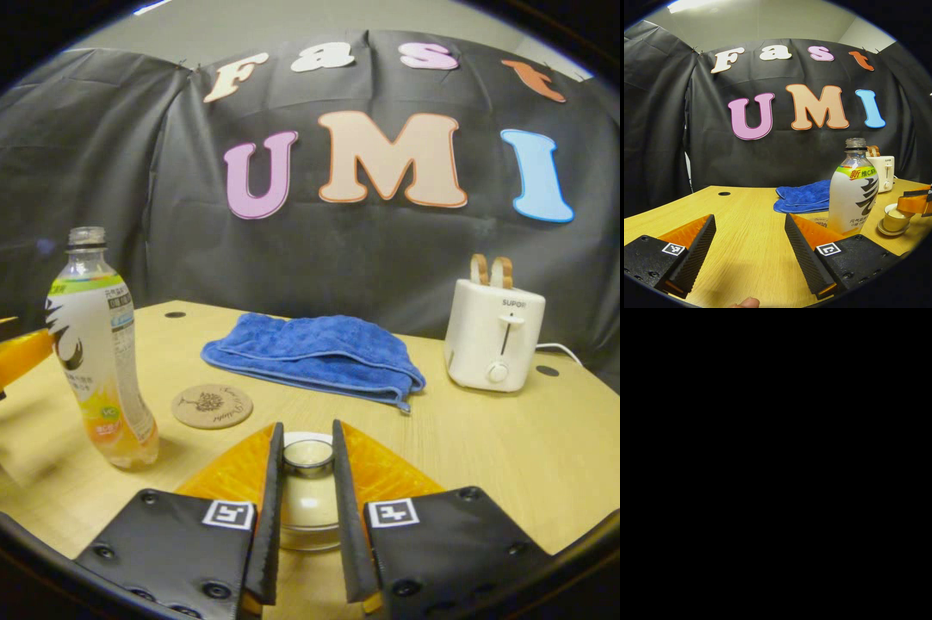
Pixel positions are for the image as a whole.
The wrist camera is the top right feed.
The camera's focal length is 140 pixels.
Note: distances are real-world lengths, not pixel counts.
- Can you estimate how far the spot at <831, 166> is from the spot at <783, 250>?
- Approximately 24.6 inches.
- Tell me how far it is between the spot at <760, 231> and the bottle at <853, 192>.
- Around 8.8 inches.
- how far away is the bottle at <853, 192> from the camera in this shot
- Its depth is about 6.1 inches.
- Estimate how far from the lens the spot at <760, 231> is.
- I'd estimate 10.4 inches.
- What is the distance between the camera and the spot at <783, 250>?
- Maybe 7.6 inches.
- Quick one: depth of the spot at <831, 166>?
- The camera is 29.0 inches from the spot at <831, 166>.
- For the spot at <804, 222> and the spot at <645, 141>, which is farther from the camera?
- Farther: the spot at <645, 141>
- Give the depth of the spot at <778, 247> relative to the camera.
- Close to 8.0 inches.
